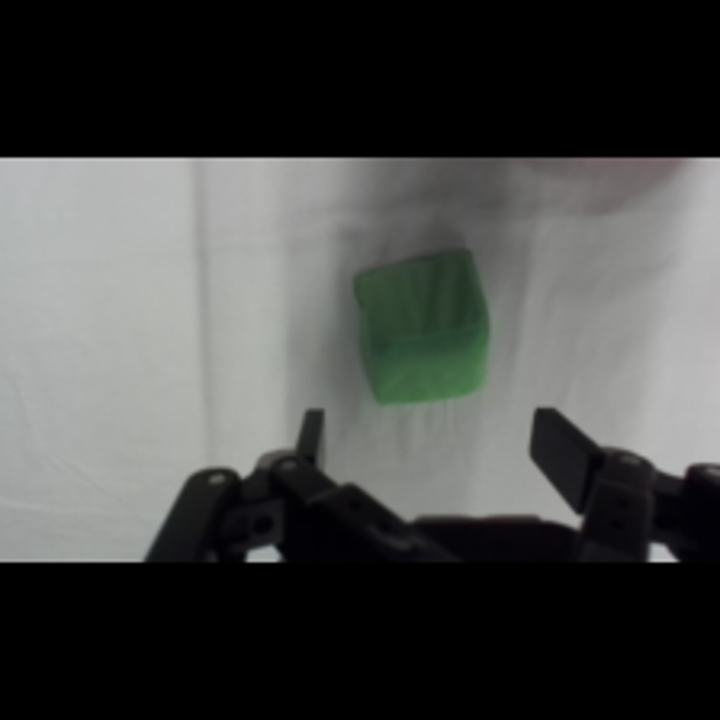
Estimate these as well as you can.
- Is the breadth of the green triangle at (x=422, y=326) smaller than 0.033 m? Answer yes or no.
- No.
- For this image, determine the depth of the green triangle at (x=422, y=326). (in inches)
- Roughly 9.4 in.
